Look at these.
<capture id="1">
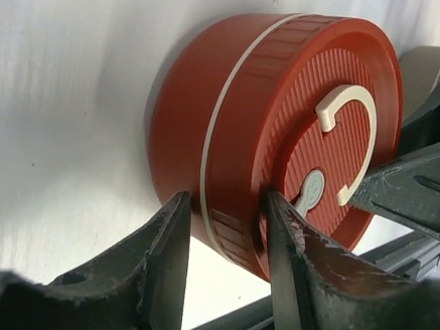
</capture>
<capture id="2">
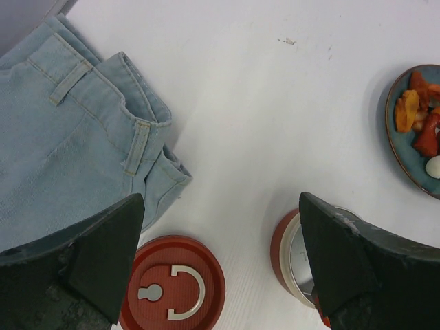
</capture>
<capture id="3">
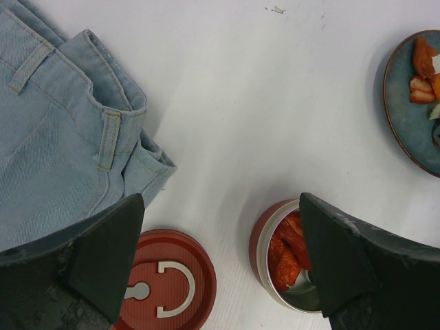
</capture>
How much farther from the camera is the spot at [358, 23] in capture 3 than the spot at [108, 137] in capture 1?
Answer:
22.4 centimeters.
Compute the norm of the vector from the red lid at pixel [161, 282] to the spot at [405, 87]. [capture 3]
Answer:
39.9 centimeters.
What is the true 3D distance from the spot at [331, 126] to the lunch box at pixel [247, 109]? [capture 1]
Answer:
4.3 centimeters.
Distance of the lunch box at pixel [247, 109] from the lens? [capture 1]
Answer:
12.9 centimeters.
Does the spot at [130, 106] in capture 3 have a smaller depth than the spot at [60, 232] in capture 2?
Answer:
No.
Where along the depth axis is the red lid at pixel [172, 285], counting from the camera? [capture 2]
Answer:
28.0 centimeters.
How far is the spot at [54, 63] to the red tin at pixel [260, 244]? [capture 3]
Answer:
26.6 centimeters.
